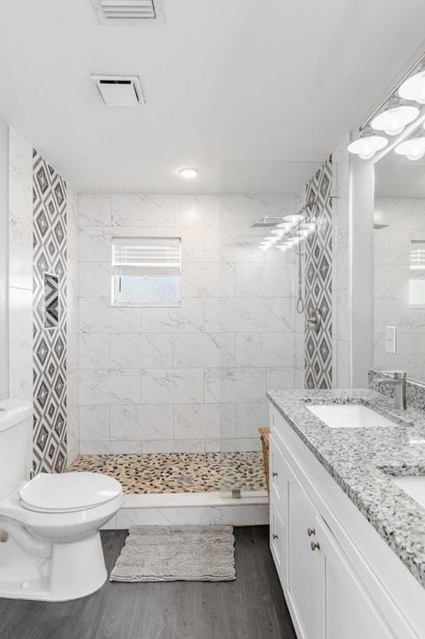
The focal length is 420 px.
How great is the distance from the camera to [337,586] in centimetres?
109

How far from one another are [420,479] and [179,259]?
119 inches

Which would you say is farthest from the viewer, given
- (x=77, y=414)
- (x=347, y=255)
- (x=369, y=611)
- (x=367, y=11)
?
(x=77, y=414)

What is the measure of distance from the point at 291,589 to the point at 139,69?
228 centimetres

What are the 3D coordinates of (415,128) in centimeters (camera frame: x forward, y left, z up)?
(178, -86, 81)

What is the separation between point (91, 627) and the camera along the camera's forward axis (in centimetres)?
178

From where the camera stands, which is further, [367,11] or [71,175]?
[71,175]

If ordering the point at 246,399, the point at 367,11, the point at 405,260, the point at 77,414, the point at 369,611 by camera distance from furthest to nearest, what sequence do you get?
the point at 77,414, the point at 246,399, the point at 405,260, the point at 367,11, the point at 369,611

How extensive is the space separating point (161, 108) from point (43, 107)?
63 cm

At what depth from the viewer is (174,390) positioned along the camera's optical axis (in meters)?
3.79

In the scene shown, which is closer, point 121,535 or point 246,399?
point 121,535

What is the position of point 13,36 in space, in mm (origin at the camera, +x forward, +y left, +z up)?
(1659, 790, 1125)

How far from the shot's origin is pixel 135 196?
149 inches

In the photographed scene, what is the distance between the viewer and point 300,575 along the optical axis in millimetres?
1503

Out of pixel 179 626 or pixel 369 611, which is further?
pixel 179 626

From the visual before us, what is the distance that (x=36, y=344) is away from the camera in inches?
112

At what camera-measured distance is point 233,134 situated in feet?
8.41

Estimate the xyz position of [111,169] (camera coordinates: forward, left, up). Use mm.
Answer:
(3153, 761, 1133)

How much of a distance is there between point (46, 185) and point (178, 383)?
6.35ft

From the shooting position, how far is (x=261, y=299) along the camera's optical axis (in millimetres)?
2904

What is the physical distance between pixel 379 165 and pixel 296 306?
3.47 ft

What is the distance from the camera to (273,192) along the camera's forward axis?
2.94 metres

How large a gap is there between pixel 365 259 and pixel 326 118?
0.84 m
